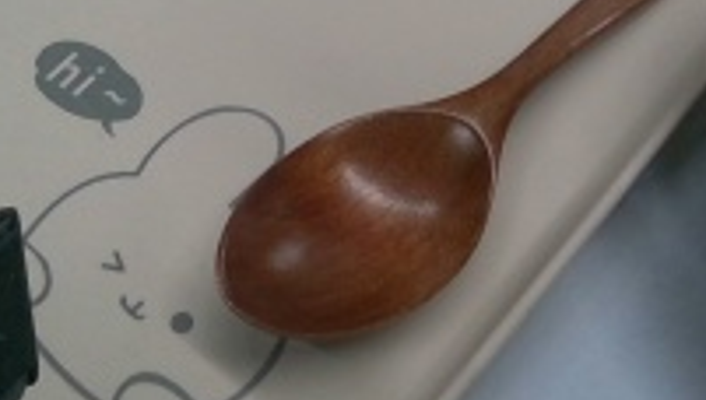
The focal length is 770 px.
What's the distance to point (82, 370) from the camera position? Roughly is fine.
The estimated depth of point (82, 370) from the camera is 146 millimeters.

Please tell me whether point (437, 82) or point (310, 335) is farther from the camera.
Comparing point (437, 82) with point (310, 335), the object at greater depth is point (437, 82).

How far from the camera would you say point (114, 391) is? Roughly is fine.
Seen from the camera, point (114, 391) lies at a depth of 144 millimeters.

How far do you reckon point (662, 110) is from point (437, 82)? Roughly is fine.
The distance of point (662, 110) from point (437, 82) is about 54 millimeters.

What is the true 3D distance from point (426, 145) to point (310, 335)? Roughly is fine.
Between point (426, 145) and point (310, 335), the distance is 47 millimeters.

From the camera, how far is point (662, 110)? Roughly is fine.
In this image, the depth of point (662, 110) is roughly 184 millimeters.

